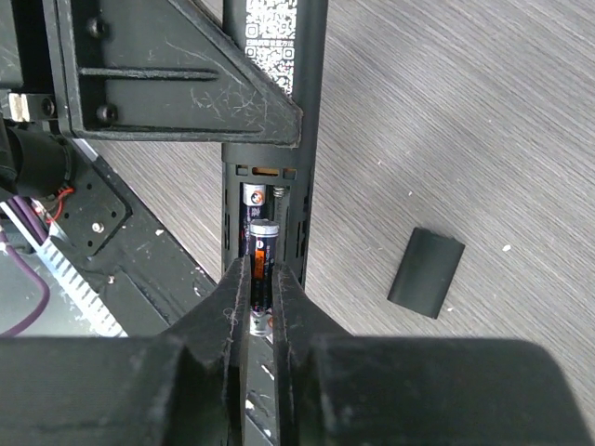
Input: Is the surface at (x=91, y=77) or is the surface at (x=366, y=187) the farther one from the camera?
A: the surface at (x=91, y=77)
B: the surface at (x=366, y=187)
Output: B: the surface at (x=366, y=187)
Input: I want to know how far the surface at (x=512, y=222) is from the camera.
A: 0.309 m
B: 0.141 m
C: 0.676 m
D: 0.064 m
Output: A: 0.309 m
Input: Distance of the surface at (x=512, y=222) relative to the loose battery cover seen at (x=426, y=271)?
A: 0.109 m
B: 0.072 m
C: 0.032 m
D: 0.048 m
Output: B: 0.072 m
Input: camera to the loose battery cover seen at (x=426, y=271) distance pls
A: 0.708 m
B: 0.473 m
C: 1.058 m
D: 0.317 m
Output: D: 0.317 m
